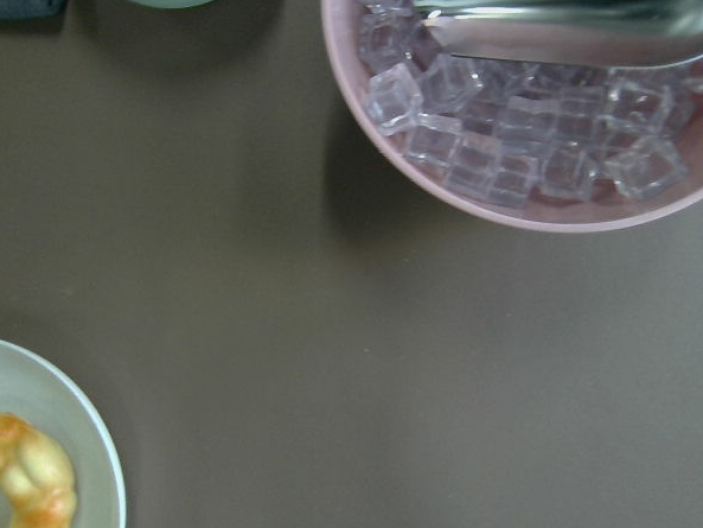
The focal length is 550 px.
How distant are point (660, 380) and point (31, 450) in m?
0.344

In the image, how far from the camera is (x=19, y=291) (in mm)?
331

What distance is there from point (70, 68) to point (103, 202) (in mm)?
87

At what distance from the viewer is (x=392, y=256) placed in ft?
1.010

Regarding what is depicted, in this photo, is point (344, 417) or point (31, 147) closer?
point (344, 417)

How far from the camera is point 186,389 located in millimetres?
317

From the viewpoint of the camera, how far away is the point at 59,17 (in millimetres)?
336

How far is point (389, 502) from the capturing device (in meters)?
0.302

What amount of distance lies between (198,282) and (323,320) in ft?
0.252

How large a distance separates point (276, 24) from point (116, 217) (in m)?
0.149

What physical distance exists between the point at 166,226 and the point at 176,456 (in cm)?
13.4

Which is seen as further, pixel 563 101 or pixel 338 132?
pixel 338 132

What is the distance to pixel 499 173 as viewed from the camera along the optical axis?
0.267 m

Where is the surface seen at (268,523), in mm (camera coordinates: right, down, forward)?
(-47, 146, 308)

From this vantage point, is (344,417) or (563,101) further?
(344,417)

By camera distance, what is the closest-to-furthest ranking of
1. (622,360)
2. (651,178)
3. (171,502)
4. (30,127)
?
(651,178)
(622,360)
(171,502)
(30,127)

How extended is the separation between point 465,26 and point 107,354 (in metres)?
0.264

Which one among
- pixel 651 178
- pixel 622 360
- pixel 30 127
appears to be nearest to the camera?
pixel 651 178

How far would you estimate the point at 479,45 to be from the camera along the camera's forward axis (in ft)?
0.825

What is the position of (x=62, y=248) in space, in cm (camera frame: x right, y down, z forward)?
(-17.5, -0.9, 32.9)

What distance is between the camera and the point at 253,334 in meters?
0.314

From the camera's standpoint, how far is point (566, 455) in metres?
0.294

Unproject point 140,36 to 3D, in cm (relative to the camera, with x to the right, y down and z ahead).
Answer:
(-12.8, -13.9, 33.0)
